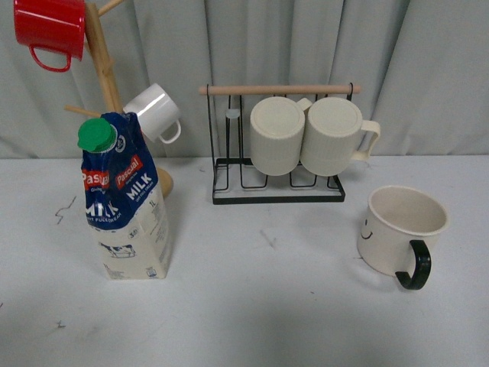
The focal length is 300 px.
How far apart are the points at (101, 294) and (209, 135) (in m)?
0.288
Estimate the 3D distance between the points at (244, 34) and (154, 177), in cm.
27.6
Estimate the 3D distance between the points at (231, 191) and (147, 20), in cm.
29.7
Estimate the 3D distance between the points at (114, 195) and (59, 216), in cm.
24.6
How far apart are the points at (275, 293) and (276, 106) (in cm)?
25.3
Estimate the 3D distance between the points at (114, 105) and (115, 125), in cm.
16.4
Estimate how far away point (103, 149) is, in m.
0.279
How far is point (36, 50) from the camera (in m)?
0.363
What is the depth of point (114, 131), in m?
0.282
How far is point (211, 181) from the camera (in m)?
0.561
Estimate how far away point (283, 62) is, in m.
0.508
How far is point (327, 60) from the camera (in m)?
0.494
